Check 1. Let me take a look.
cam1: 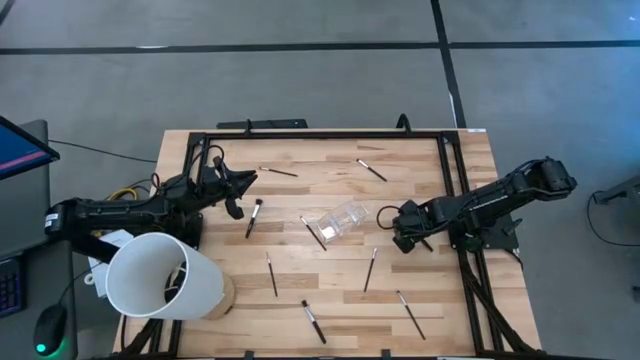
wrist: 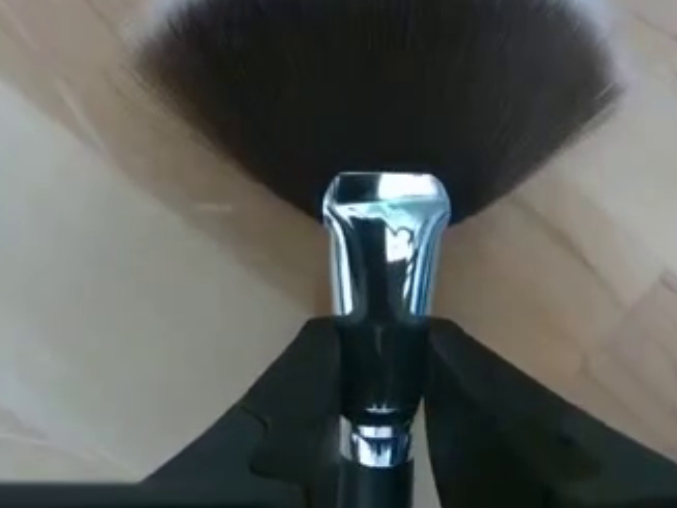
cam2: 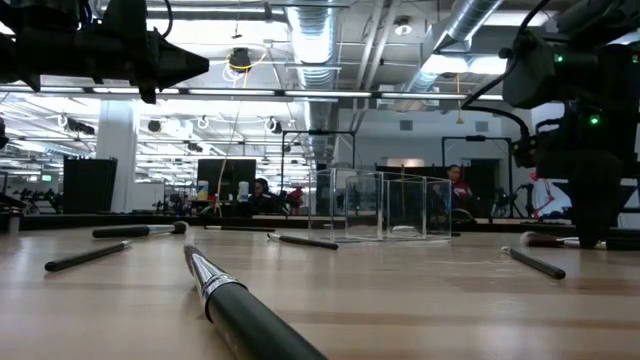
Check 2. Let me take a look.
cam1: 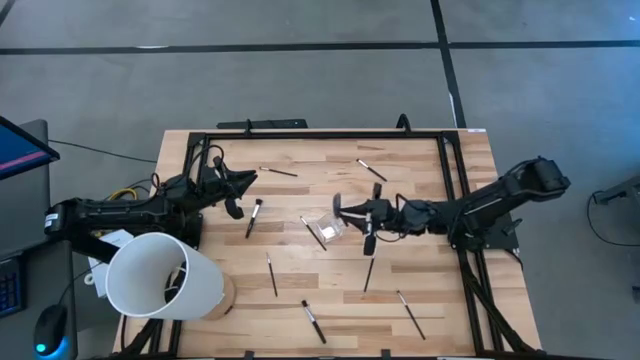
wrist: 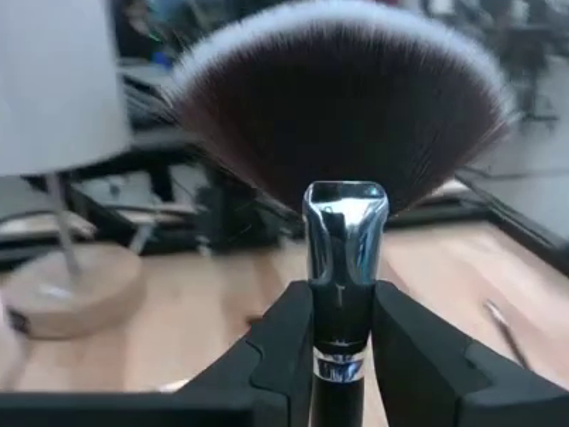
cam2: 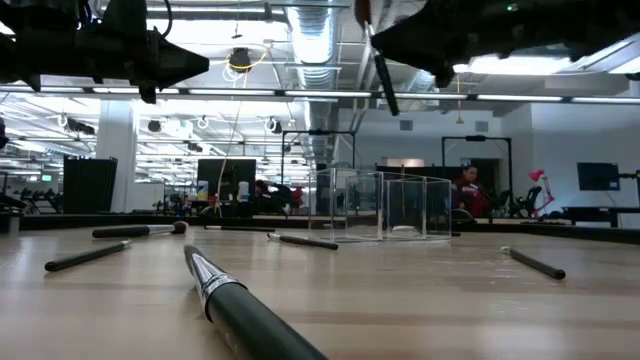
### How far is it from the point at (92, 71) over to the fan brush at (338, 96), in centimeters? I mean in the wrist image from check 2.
35.4 cm

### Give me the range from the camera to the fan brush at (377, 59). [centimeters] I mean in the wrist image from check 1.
9.6 cm

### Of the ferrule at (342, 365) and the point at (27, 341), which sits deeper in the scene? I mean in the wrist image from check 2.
the point at (27, 341)

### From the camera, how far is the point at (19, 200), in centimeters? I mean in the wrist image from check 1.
10.1 cm

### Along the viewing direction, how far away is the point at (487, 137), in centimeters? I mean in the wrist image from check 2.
10.0 cm

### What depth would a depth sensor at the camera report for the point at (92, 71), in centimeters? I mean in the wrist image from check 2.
39.2 cm

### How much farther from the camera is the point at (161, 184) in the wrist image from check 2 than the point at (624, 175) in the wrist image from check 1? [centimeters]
80.3 cm

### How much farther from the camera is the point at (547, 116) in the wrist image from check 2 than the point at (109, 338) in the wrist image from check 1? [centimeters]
448.9 cm

